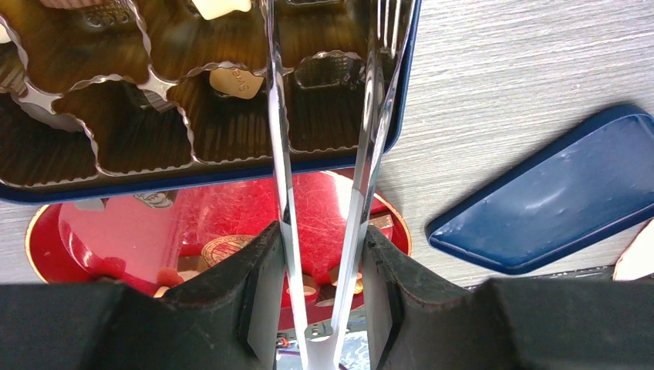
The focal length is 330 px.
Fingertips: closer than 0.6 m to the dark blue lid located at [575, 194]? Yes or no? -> Yes.
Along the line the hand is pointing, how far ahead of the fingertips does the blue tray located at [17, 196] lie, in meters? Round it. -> 0.01 m.
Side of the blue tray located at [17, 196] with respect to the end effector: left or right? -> Left.
